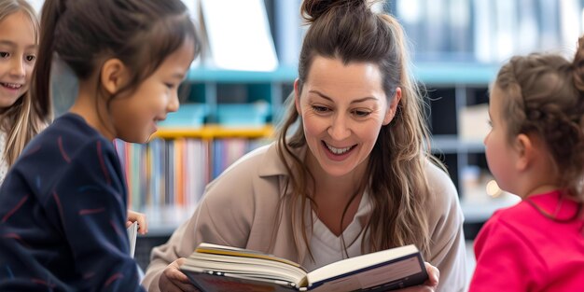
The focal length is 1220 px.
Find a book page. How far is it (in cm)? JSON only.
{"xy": [364, 263], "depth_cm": 182.5}
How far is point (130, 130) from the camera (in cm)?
171.7
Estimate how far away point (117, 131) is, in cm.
172.8
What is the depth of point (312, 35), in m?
2.195
